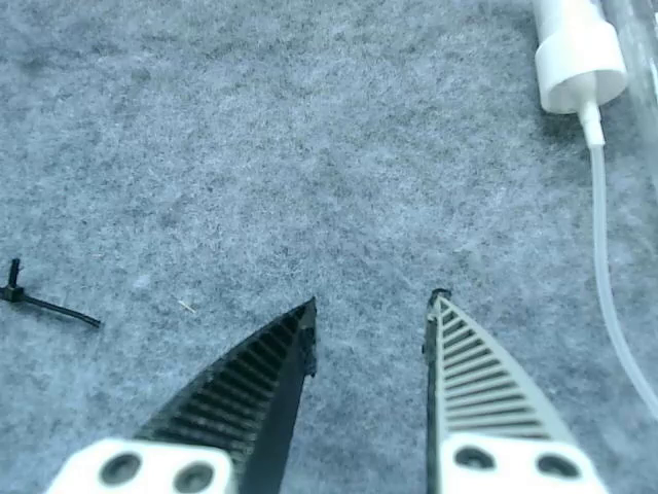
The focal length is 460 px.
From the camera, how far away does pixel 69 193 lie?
151mm

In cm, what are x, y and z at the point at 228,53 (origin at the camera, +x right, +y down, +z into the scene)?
(-3.5, -6.6, 15.9)

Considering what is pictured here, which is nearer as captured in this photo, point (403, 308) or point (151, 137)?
point (403, 308)

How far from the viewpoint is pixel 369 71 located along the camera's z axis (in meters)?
0.152

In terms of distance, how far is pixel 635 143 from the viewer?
138mm

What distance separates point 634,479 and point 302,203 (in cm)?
11.6

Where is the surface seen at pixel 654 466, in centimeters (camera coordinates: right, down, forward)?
(8.3, 5.6, 11.8)

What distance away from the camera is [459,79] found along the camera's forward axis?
14.8cm

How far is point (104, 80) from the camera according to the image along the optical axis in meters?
0.161

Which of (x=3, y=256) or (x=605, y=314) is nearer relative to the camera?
(x=605, y=314)

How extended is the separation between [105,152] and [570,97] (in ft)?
0.478

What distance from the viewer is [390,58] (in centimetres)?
15.2

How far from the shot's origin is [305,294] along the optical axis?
136mm

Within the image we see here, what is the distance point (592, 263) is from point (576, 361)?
0.028m

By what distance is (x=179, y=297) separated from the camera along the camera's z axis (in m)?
0.139

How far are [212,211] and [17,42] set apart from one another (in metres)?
0.103

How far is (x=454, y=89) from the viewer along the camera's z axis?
148 millimetres

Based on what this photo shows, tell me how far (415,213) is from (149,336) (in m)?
0.087

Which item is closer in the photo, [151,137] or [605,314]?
[605,314]

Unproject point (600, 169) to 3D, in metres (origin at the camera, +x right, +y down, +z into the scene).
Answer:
(0.079, -0.022, 0.136)

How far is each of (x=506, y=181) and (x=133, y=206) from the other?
0.116m
